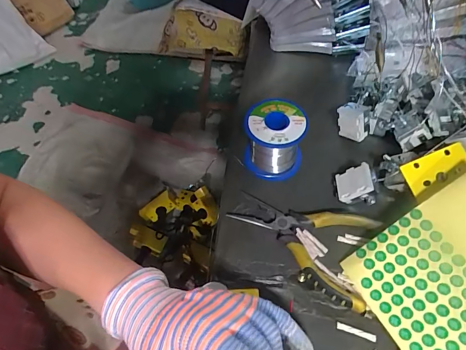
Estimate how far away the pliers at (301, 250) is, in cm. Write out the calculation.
Opposite edges: (243, 196), (382, 223)
True span across the view ≈ 13.9 cm
Span in pixels = √((382 - 243)² + (223 - 196)²) = 142 px
Focal length ≈ 330 px
Distance = focal length × true span / span in pixels = 330 × 13.9 / 142 = 32.3 cm
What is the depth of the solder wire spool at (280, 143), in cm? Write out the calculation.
Opposite edges: (274, 98), (274, 179)
True span across the view ≈ 8.9 cm
Span in pixels = 179 - 98 = 81 px
Distance = focal length × true span / span in pixels = 330 × 8.9 / 81 = 36.3 cm
